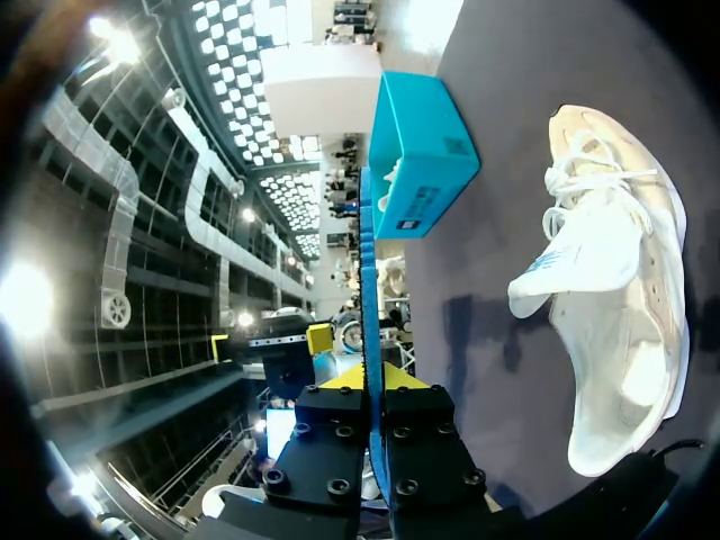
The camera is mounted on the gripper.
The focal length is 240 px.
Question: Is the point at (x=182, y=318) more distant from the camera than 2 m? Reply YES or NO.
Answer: YES

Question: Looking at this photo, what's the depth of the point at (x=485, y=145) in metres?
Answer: 0.32

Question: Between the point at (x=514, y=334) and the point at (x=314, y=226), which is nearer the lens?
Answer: point at (x=514, y=334)

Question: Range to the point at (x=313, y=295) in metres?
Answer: 8.10

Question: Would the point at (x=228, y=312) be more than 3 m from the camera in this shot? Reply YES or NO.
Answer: YES

